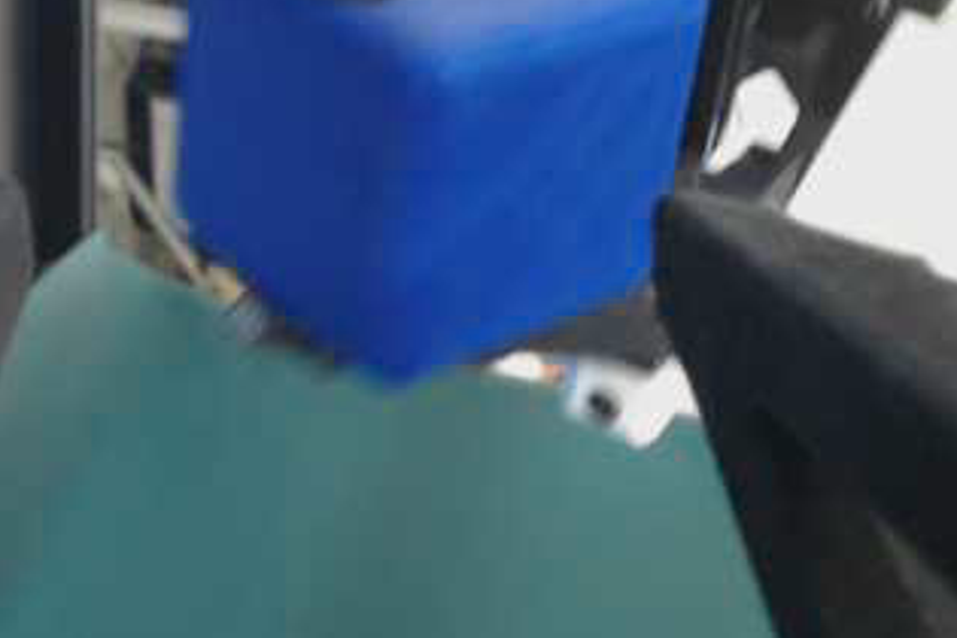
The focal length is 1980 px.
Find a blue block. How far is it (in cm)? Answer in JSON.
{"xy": [432, 165], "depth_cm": 17.9}
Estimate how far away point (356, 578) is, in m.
0.719
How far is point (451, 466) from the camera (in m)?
0.785
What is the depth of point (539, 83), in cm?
18.5
